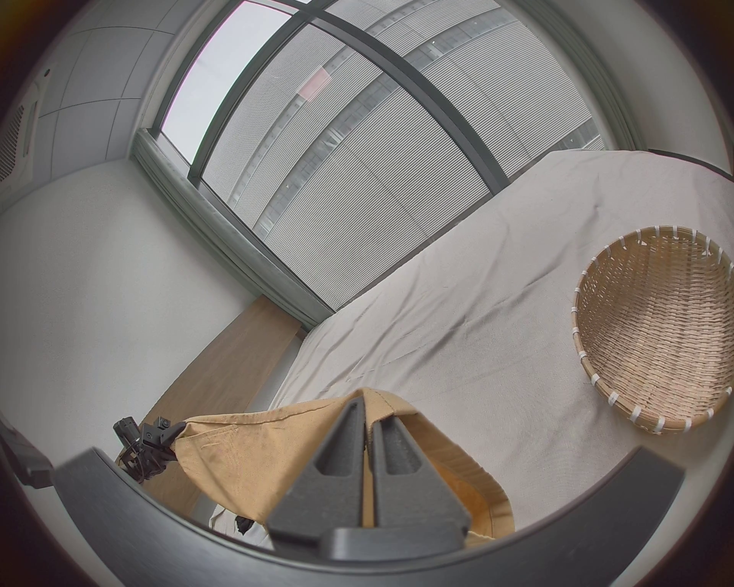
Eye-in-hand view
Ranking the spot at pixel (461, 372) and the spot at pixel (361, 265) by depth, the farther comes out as the spot at pixel (361, 265).
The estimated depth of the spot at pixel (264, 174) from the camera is one thousand one hundred thirty-three millimetres.
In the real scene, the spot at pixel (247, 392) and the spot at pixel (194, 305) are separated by six hundred forty-two millimetres, point to point.
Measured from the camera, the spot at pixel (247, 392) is nine hundred thirty-six millimetres away.
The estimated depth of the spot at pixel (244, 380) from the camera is nine hundred sixty-five millimetres.
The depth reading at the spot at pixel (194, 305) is one thousand six millimetres.
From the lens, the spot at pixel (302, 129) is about nine hundred sixty-one millimetres away.
